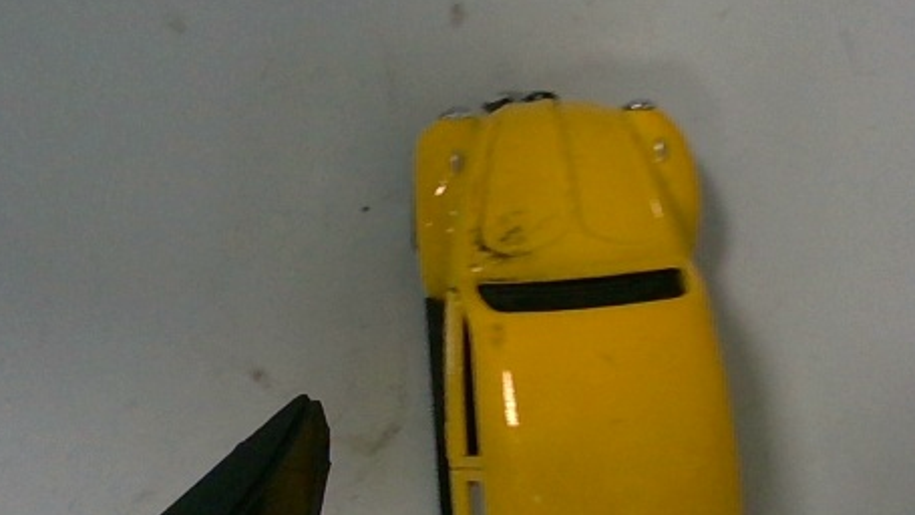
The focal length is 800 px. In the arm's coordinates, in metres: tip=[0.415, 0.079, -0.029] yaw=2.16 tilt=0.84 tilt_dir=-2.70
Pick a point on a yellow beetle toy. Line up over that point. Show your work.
Yellow beetle toy: pixel (582, 435)
Spot straight below the gripper: (609, 404)
Offset right in the picture: about -0.004 m
Offset up in the picture: about -0.004 m
Picture right, in the arm's axes = (cos(yaw), sin(yaw)) = (cos(2.16), sin(2.16)) = (-0.556, 0.831)
Picture up, in the arm's axes = (-sin(yaw), cos(yaw)) = (-0.831, -0.556)
Move = offset right * picture right + offset up * picture up = -0.004 * (-0.556, 0.831) + (-0.004) * (-0.831, -0.556) = (0.006, -0.001) m
New position = tip + move = (0.415, 0.079) + (0.006, -0.001) = (0.421, 0.078) m
Length of the move = sqrt(0.006^2 + (-0.001)^2) = 0.006 m
Already lined up (within 0.02 m)? 0.006 < 0.02, so yes
